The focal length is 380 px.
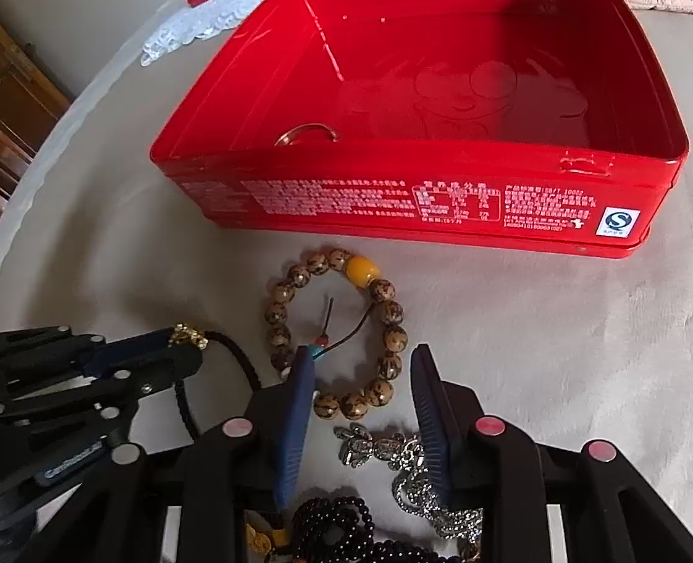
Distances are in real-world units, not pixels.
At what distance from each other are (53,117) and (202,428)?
1.65 metres

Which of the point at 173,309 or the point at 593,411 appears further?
the point at 173,309

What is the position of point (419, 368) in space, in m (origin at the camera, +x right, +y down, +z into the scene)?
(0.022, 0.027, 0.112)

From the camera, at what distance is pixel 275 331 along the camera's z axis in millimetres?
178

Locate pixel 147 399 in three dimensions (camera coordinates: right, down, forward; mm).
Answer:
(-120, 72, 199)

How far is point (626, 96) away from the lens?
0.453 feet

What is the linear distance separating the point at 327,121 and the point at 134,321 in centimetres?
19.0

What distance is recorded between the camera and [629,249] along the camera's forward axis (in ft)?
0.44

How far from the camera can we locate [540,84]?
0.641ft

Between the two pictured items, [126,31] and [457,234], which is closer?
[457,234]

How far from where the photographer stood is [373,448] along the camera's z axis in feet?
0.49

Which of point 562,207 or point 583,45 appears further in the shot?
point 583,45

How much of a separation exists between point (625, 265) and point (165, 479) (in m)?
0.19

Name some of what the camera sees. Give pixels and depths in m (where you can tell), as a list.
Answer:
- pendant (189, 334): 0.190 m
- ring (306, 134)
- black bead strand (362, 535)
- open red tin (424, 202): 0.149 m
- silver chain (412, 480)
- wooden bead bracelet (393, 325)

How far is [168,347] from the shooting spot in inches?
6.72

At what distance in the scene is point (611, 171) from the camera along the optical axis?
98 mm

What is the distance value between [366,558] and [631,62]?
0.26 m

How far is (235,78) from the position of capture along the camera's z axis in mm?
228
